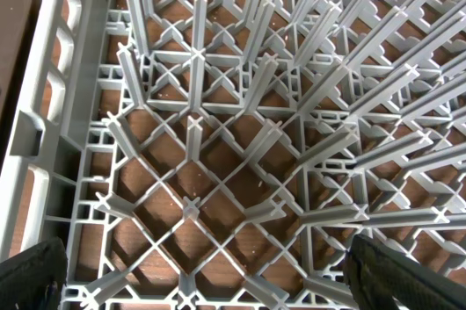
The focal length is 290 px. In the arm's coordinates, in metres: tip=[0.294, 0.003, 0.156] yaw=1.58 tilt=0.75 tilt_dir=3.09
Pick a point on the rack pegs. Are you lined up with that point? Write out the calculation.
Rack pegs: pixel (196, 132)
Going straight down, the gripper lands at: (191, 254)
Error right in the picture ≈ 0.001 m
Error up in the picture ≈ 0.078 m
Picture right, in the arm's axes = (cos(yaw), sin(yaw)) = (cos(1.58), sin(1.58)) = (-0.009, 1.000)
Picture up, in the arm's axes = (-sin(yaw), cos(yaw)) = (-1.000, -0.009)
Move = error right × picture right + error up × picture up = 0.001 × (-0.009, 1.000) + 0.078 × (-1.000, -0.009) = (-0.078, 0.000) m
New position = tip + move = (0.294, 0.003) + (-0.078, 0.000) = (0.216, 0.003) m
Length of the move = √((-0.078)² + 0.000²) = 0.078 m
Lined up (within 0.02 m)? 0.078 ≥ 0.02, so no
